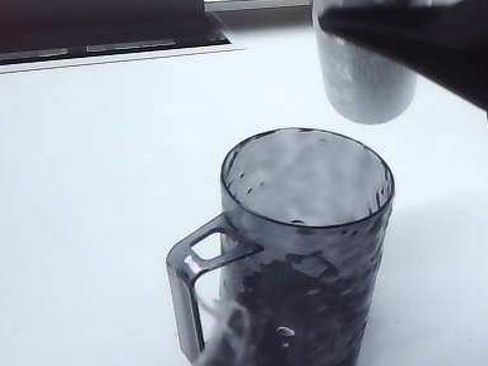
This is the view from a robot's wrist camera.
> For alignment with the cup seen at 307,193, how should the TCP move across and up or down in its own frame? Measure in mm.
Right: 9 mm; down: 103 mm
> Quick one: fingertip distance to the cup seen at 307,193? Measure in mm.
About 200 mm
